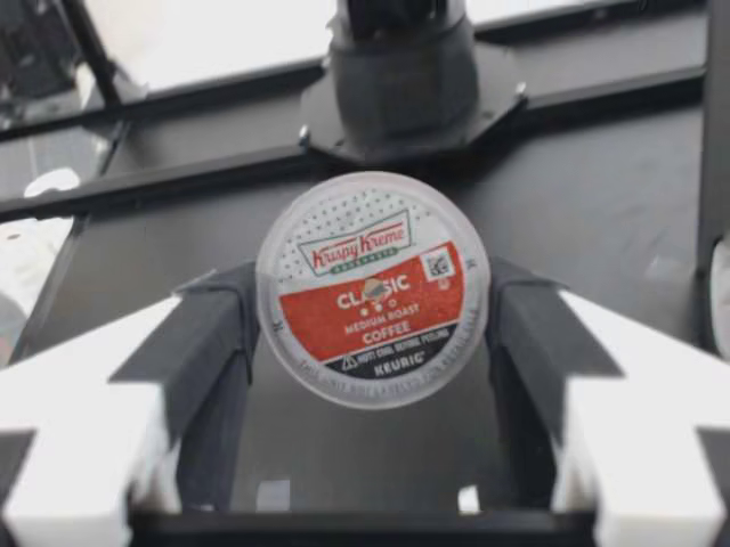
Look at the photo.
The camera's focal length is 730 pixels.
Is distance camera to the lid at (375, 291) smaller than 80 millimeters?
no
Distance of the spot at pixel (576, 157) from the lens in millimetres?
around 578 millimeters
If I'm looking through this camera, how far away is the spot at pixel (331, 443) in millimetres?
around 420 millimeters
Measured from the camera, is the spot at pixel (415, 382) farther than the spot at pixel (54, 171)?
no
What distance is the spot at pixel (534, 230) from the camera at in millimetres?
around 525 millimeters
